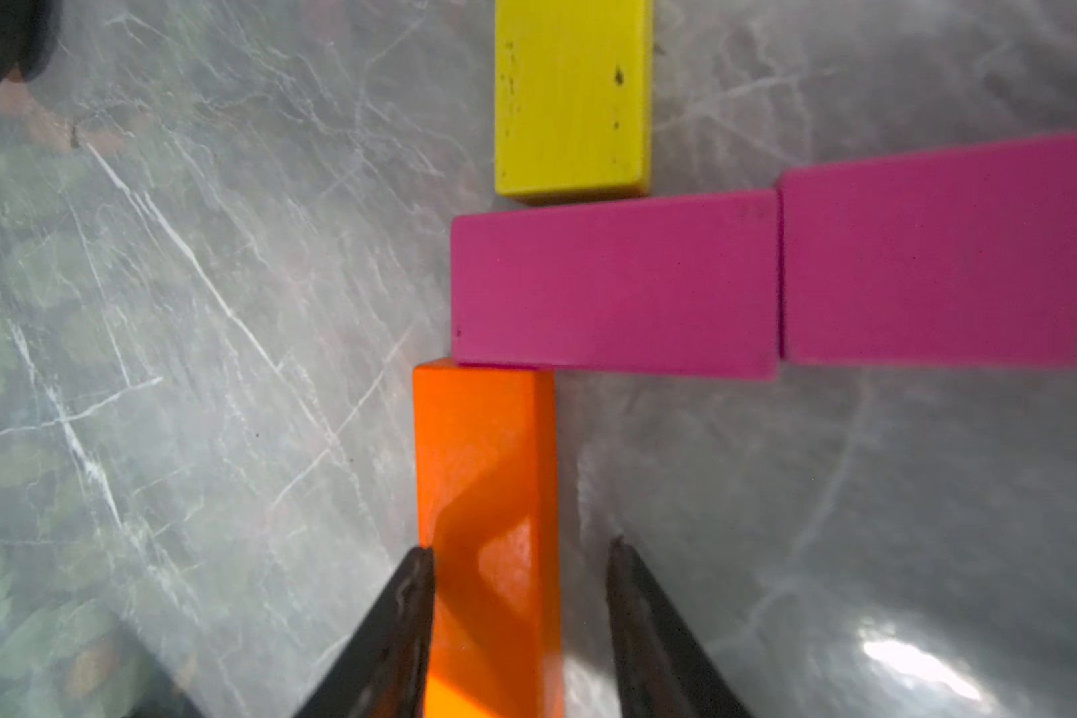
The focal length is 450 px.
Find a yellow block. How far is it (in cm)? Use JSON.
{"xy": [572, 65], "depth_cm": 7.4}
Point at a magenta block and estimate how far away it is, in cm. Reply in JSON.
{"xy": [614, 287], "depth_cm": 7.0}
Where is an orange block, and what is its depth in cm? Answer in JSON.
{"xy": [487, 467], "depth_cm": 8.1}
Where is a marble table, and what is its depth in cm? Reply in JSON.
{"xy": [194, 342], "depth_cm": 12.8}
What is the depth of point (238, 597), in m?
0.13
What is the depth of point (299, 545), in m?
0.12
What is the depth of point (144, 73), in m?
0.13
